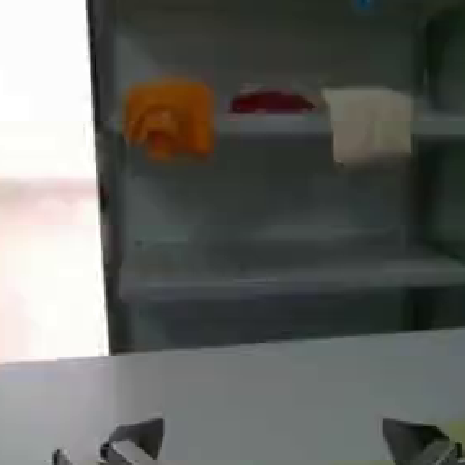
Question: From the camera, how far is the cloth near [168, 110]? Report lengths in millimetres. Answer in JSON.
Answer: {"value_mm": 1086}

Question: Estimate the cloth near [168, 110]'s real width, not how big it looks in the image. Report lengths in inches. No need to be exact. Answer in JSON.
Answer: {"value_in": 7}

